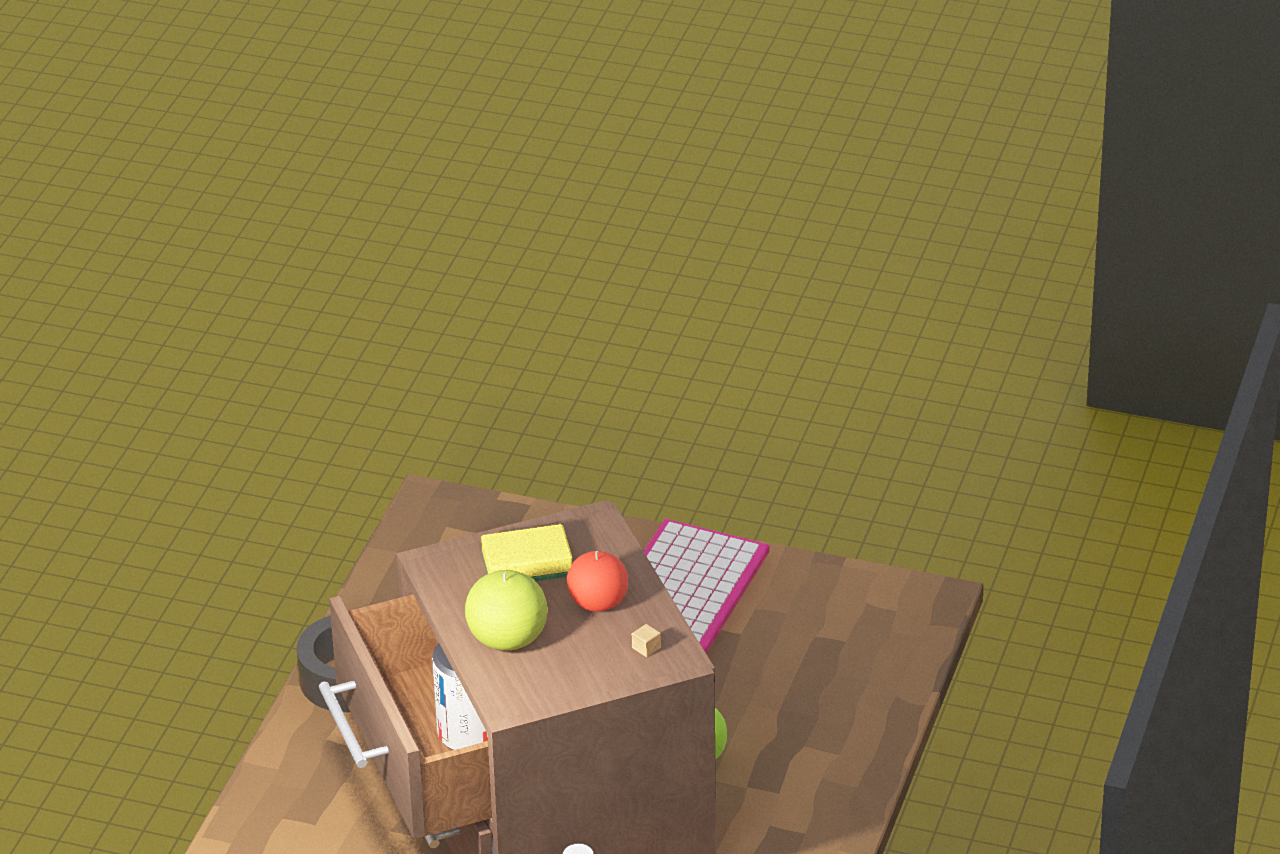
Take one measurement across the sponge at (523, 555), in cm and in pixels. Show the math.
Real size ≈ 8.9 cm
Opposite edges: (484, 561), (569, 549)
Apparent size = √((569 − 484)² + (561 − 549)²) = 86 px
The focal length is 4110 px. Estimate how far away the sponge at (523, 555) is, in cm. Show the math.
Distance from the camera = focal length × real size / apparent size = 4110 × 8.9 / 86 = 425.3 cm
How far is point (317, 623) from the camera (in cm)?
456.3
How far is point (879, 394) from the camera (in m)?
6.00
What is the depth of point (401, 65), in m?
6.72
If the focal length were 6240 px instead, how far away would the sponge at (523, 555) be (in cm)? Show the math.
Distance from the camera = focal length × real size / apparent size = 6240 × 8.9 / 86 = 645.8 cm
